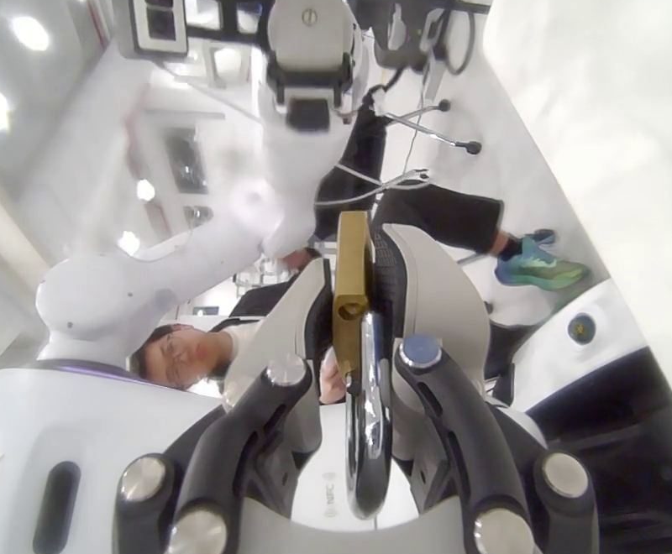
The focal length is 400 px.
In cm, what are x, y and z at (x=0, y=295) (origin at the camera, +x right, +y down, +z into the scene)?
(-246.6, 14.0, 303.8)

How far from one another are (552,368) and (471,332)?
2.344 feet

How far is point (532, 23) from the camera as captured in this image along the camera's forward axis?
1.173 feet

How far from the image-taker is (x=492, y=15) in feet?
1.43

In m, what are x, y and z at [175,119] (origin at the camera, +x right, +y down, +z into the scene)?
(-1.737, -1.701, 4.417)

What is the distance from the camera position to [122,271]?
1.690 ft

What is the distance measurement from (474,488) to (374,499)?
1.46 inches

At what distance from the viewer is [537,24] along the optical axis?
35.0 cm

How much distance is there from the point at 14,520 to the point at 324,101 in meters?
0.38

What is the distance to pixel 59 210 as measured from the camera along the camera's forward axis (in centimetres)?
347.6

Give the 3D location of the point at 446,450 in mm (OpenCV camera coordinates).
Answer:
(19, 30, 69)

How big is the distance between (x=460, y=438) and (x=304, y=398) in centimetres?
3.1

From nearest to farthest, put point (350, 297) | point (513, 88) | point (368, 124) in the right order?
point (350, 297)
point (513, 88)
point (368, 124)

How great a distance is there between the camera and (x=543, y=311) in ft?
3.79

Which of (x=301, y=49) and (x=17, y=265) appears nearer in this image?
(x=301, y=49)

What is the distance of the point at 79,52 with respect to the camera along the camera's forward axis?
12.806ft

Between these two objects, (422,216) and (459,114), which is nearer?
(422,216)

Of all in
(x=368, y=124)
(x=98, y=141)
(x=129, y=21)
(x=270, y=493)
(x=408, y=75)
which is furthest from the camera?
(x=98, y=141)

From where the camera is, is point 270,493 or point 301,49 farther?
point 301,49

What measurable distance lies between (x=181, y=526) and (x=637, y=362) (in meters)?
0.67

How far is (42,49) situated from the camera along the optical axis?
3.49 meters

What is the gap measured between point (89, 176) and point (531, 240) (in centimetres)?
385.4

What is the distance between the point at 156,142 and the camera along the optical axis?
14.663ft
